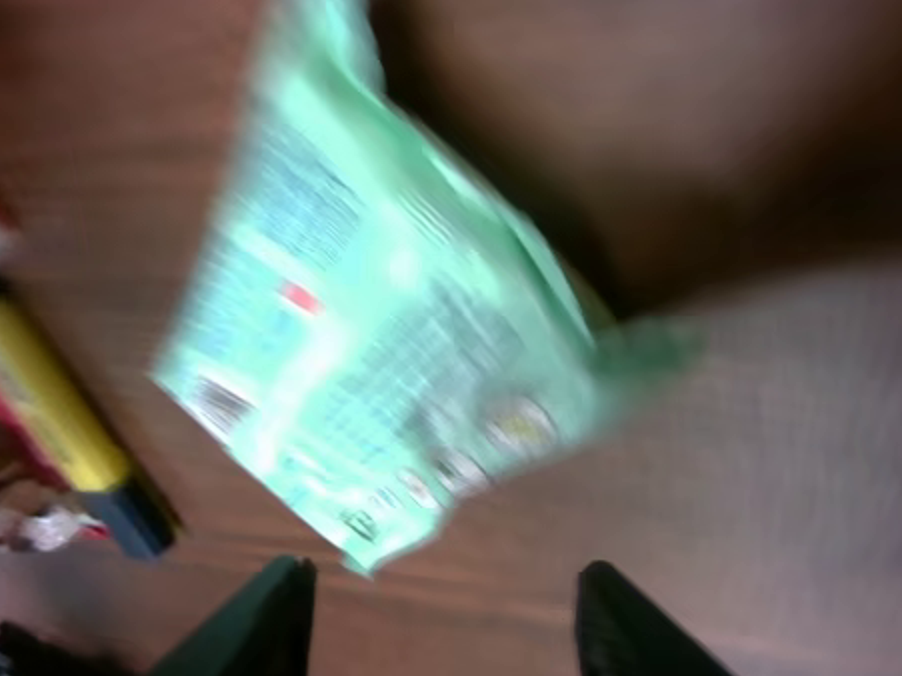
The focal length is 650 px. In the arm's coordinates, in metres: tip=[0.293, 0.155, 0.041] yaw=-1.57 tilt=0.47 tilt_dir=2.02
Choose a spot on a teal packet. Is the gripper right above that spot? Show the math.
Teal packet: at (399, 359)
Where the gripper would land: (513, 469)
Offset right in the image: about -0.022 m
Offset up in the image: about 0.018 m
Image right, in the arm's axes = (cos(yaw), sin(yaw)) = (cos(-1.57), sin(-1.57)) = (0.001, -1.000)
Image up, in the arm's axes = (-sin(yaw), cos(yaw)) = (1.000, 0.001)
Move = offset right * image right + offset up * image up = -0.022 * (0.001, -1.000) + 0.018 * (1.000, 0.001) = (0.018, 0.022) m
Target = tip + move = (0.293, 0.155) + (0.018, 0.022) = (0.311, 0.177) m
Distance to move = sqrt(0.018^2 + 0.022^2) = 0.028 m
Lined up (within 0.02 m)? 0.028 >= 0.02, so no
